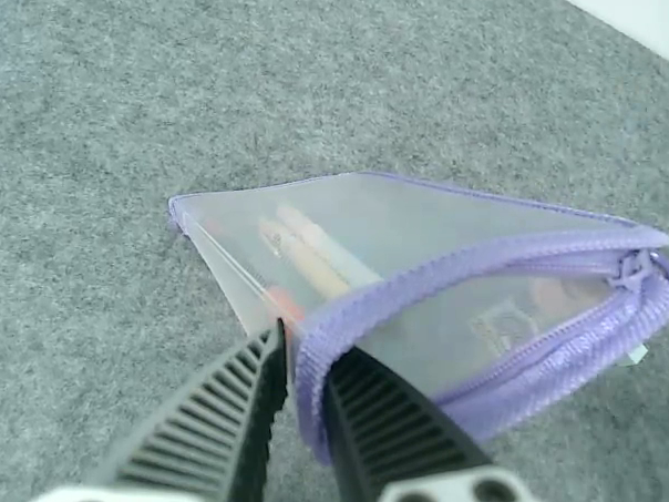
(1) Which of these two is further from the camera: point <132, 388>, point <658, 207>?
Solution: point <658, 207>
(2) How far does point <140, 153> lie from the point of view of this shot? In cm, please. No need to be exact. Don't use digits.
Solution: twenty-nine centimetres
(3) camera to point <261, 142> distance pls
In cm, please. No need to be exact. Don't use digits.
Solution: thirty-two centimetres
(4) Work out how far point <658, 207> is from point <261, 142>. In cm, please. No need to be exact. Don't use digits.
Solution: thirty-one centimetres
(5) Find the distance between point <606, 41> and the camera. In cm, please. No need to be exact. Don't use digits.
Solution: forty-four centimetres
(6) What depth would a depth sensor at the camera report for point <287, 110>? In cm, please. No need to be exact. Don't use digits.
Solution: thirty-three centimetres
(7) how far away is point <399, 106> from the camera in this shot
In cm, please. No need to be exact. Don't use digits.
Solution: thirty-six centimetres
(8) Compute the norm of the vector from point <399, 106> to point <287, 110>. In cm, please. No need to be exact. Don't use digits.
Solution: eight centimetres
